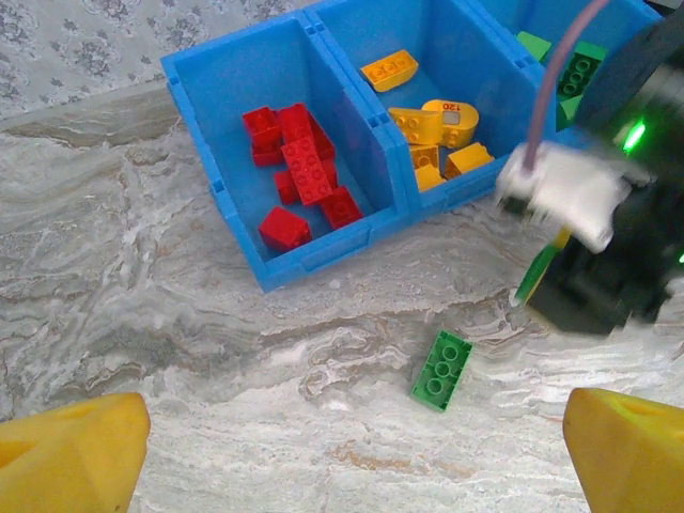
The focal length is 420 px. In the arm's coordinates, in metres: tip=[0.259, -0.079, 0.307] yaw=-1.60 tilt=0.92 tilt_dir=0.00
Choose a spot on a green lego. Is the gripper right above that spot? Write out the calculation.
Green lego: at (438, 379)
Going straight down, the gripper lands at: (367, 457)
Gap right in the picture ≈ 0.062 m
Gap up in the picture ≈ 0.060 m
Picture right, in the arm's axes = (cos(yaw), sin(yaw)) = (cos(-1.60), sin(-1.60)) = (-0.029, -1.000)
Picture up, in the arm's axes = (-sin(yaw), cos(yaw)) = (1.000, -0.029)
Move = gap right × picture right + gap up × picture up = 0.062 × (-0.029, -1.000) + 0.060 × (1.000, -0.029) = (0.058, -0.064) m
Target = tip + move = (0.259, -0.079) + (0.058, -0.064) = (0.317, -0.143) m
Distance to move = √(0.058² + (-0.064)²) = 0.086 m
Lined up (within 0.02 m)? 0.086 ≥ 0.02, so no
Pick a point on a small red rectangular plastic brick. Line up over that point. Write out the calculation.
Small red rectangular plastic brick: at (283, 230)
Going straight down, the gripper lands at: (367, 457)
Gap right in the picture ≈ -0.078 m
Gap up in the picture ≈ 0.200 m
Picture right, in the arm's axes = (cos(yaw), sin(yaw)) = (cos(-1.60), sin(-1.60)) = (-0.029, -1.000)
Picture up, in the arm's axes = (-sin(yaw), cos(yaw)) = (1.000, -0.029)
Move = gap right × picture right + gap up × picture up = -0.078 × (-0.029, -1.000) + 0.200 × (1.000, -0.029) = (0.202, 0.072) m
Target = tip + move = (0.259, -0.079) + (0.202, 0.072) = (0.461, -0.007) m
Distance to move = √(0.202² + 0.072²) = 0.214 m
Lined up already (within 0.02 m)? 0.214 ≥ 0.02, so no
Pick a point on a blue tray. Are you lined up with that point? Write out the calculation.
Blue tray: at (312, 50)
Going straight down, the gripper lands at: (367, 457)
Gap right in the picture ≈ -0.047 m
Gap up in the picture ≈ 0.364 m
Picture right, in the arm's axes = (cos(yaw), sin(yaw)) = (cos(-1.60), sin(-1.60)) = (-0.029, -1.000)
Picture up, in the arm's axes = (-sin(yaw), cos(yaw)) = (1.000, -0.029)
Move = gap right × picture right + gap up × picture up = -0.047 × (-0.029, -1.000) + 0.364 × (1.000, -0.029) = (0.365, 0.036) m
Target = tip + move = (0.259, -0.079) + (0.365, 0.036) = (0.624, -0.043) m
Distance to move = √(0.365² + 0.036²) = 0.367 m
Lined up (within 0.02 m)? 0.367 ≥ 0.02, so no
